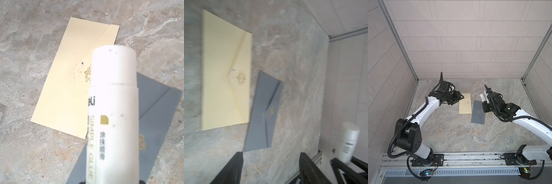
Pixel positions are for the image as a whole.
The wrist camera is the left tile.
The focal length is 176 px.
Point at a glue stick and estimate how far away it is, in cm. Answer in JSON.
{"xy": [113, 129], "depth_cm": 7.6}
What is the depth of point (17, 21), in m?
0.413
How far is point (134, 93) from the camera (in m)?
0.083
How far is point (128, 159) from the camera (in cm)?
7.5
